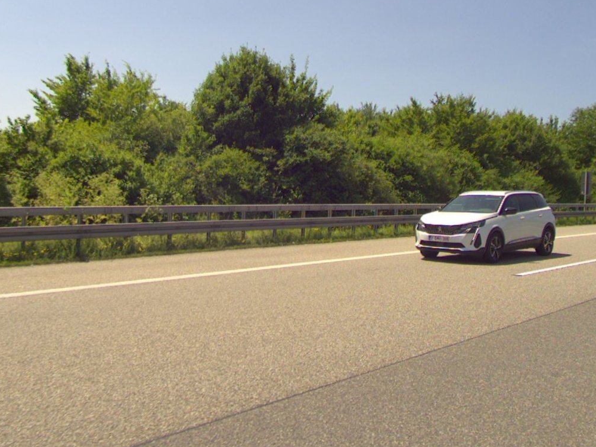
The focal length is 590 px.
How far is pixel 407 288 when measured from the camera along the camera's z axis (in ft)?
32.1

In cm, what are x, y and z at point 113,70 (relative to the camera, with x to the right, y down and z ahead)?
(-870, -696, 2692)

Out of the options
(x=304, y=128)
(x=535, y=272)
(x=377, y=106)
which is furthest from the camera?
(x=377, y=106)

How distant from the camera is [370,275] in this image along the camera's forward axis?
11.1 metres

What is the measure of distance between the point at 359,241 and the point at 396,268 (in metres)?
7.16

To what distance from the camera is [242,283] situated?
10042mm

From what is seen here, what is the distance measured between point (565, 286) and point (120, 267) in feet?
26.7

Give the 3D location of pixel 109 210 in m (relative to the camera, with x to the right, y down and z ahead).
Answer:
(-4.60, -0.32, 14.10)

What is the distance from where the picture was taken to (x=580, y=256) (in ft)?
50.5

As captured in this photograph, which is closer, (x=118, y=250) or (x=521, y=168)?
(x=118, y=250)

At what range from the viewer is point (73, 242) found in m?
13.7

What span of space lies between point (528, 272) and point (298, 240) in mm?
7688

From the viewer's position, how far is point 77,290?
8.94m

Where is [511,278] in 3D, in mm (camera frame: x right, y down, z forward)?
(3789, 938, 11125)

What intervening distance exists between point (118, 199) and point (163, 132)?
9.49 meters

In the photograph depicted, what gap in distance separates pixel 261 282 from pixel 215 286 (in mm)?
878

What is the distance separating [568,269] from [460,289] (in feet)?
12.9

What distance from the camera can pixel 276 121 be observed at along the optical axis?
24663 millimetres

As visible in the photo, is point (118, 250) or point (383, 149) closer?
point (118, 250)

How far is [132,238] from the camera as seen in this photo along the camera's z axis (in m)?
15.0

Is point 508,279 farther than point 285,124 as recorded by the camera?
No

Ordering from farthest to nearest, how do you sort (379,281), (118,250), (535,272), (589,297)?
(118,250) > (535,272) > (379,281) > (589,297)

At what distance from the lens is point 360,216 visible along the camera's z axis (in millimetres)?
21018
